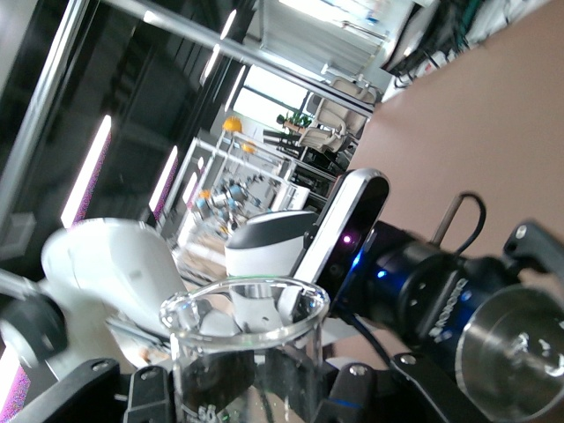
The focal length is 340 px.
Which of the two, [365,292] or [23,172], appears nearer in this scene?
[365,292]

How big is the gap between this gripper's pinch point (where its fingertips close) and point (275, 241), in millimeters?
177

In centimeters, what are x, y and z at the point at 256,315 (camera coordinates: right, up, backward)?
(-1.1, -4.0, -13.2)

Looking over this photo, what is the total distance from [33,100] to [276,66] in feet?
2.955

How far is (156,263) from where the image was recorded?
473 mm

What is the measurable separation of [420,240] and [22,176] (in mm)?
1523

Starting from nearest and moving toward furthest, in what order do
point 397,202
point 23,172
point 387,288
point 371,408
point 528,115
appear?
point 371,408 < point 387,288 < point 528,115 < point 397,202 < point 23,172

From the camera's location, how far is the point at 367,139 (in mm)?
1209

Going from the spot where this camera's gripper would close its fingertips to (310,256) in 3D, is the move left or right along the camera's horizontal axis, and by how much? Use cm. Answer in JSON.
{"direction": "right", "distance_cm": 2.8}

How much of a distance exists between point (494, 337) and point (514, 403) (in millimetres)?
24

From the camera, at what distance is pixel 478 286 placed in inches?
7.50

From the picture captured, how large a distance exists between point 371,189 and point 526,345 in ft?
0.348

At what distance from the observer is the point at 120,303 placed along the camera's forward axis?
0.459 meters

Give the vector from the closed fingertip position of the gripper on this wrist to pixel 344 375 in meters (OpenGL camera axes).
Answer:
(0.030, 0.008, 0.057)

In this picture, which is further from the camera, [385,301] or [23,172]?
[23,172]

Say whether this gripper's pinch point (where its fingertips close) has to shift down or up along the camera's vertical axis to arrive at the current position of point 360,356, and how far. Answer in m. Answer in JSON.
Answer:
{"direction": "down", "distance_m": 0.190}

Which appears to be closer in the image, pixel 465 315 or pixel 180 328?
pixel 180 328

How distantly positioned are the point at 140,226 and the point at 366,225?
1.281ft

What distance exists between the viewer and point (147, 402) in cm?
9.3

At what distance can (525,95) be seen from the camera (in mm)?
464

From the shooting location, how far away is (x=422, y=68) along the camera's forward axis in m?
0.958

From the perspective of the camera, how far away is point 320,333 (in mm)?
108

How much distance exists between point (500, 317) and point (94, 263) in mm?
480

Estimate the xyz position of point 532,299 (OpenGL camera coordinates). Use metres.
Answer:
(0.115, -0.040, -0.157)

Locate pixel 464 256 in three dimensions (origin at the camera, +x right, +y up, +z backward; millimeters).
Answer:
(111, -27, -208)

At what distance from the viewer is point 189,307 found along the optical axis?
0.125 metres

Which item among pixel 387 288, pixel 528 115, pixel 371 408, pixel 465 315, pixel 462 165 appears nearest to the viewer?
pixel 371 408
